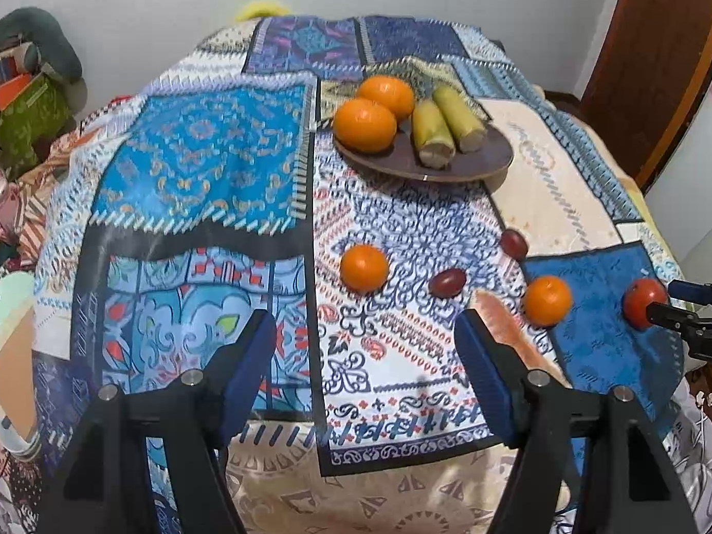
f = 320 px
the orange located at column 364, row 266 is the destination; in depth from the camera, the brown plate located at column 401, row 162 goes closer
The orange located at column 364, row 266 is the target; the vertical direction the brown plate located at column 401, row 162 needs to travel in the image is down.
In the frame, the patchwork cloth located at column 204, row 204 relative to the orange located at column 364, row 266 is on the left.
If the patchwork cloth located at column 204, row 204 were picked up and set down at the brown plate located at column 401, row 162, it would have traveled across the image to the right.
